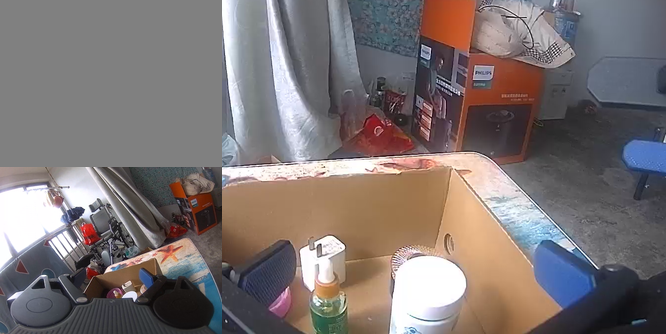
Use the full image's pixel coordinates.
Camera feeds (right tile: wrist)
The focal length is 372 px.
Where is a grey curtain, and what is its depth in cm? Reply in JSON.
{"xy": [283, 18], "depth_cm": 118.2}
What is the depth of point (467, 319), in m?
0.36
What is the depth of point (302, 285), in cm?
37.7
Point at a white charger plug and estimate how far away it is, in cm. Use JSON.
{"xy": [337, 250], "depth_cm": 36.7}
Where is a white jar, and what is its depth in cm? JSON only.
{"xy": [429, 301], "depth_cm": 24.4}
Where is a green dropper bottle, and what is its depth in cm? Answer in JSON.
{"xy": [329, 308], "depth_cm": 29.0}
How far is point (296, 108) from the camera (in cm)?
132.4
